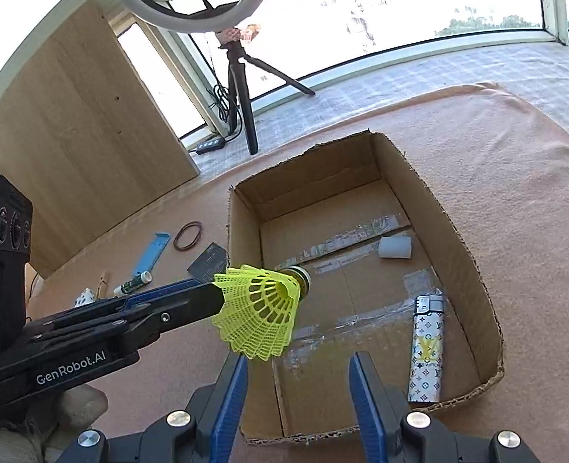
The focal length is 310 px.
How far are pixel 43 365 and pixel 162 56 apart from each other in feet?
1.882

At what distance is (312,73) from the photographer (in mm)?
614

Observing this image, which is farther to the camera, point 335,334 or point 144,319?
point 335,334

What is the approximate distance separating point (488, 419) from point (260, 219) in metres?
0.307

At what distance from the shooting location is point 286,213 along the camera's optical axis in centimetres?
36.3

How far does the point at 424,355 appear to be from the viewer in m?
0.189

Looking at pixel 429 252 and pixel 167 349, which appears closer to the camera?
pixel 429 252

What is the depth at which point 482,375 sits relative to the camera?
166 millimetres

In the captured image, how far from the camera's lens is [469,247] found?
0.806 feet

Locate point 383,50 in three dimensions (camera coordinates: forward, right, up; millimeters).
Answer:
(578, 207, 408)

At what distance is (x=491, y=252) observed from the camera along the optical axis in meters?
0.233

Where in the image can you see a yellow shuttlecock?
[263, 311]

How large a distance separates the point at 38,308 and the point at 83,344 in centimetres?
73.2

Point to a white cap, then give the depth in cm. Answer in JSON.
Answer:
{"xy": [395, 248], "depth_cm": 26.2}

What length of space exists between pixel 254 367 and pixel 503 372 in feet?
0.562

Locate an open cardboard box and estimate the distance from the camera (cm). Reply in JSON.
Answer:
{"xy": [453, 237], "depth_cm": 19.4}

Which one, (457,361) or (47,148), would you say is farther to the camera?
(47,148)

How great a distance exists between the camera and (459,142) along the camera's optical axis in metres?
0.336

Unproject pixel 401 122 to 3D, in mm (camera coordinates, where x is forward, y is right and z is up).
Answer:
(408, 165, 162)

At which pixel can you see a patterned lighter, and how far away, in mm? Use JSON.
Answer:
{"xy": [427, 351], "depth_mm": 190}

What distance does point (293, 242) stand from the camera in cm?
33.0
